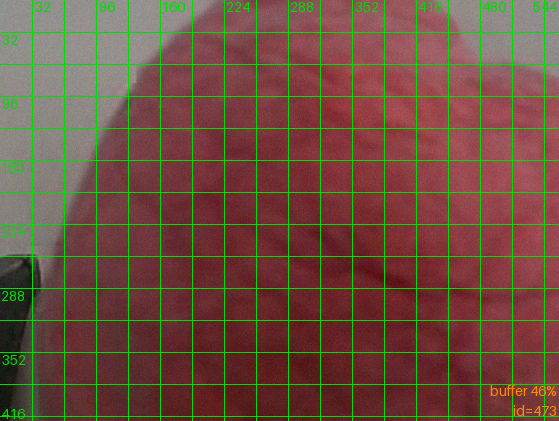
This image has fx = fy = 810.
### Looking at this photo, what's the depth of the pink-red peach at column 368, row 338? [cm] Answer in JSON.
{"value_cm": 5.6}

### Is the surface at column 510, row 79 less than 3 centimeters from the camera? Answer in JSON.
{"value": false}

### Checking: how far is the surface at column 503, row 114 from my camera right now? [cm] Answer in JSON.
{"value_cm": 6.4}

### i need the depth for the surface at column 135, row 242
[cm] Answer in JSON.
{"value_cm": 6.5}

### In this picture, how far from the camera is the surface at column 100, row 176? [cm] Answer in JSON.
{"value_cm": 7.4}

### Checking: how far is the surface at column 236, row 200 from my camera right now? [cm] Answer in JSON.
{"value_cm": 6.1}

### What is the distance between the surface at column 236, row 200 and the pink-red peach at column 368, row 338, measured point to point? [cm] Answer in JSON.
{"value_cm": 1.4}

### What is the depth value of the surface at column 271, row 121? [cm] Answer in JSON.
{"value_cm": 6.1}

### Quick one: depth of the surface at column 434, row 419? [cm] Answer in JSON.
{"value_cm": 5.6}

